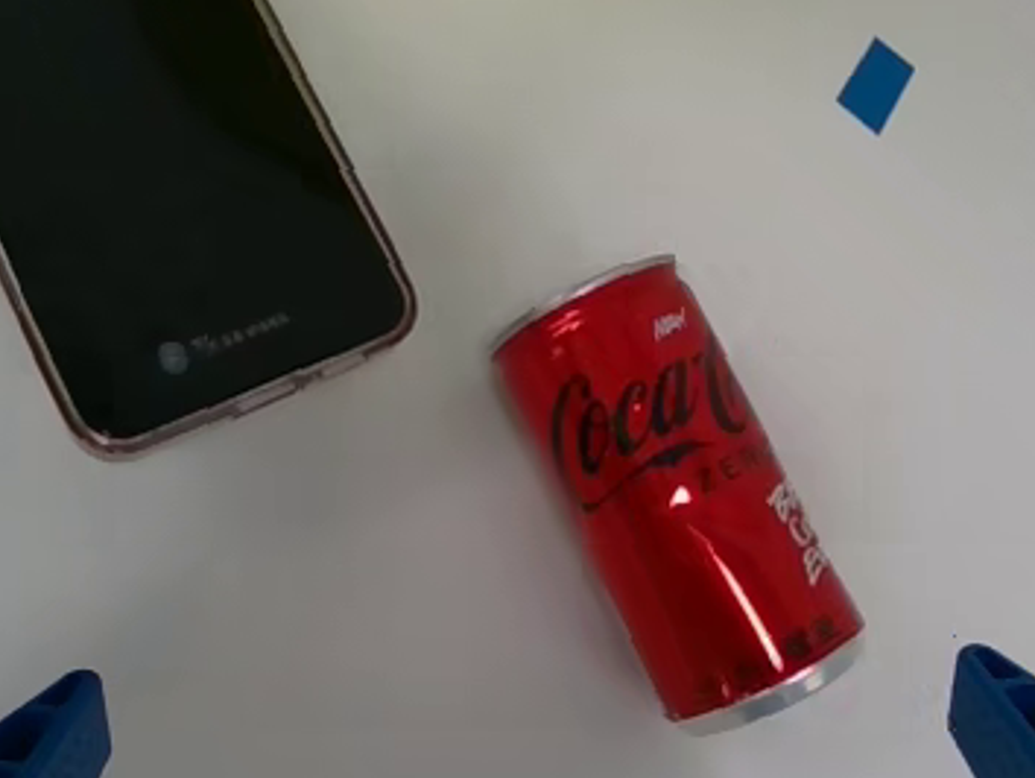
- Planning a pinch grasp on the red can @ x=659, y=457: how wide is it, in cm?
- 4.9 centimetres.
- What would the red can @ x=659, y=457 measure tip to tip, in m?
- 0.104 metres.
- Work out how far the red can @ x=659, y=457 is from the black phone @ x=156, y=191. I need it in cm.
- 12.5 centimetres.
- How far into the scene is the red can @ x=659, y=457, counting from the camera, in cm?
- 25.9 centimetres.
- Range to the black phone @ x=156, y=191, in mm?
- 248 millimetres.
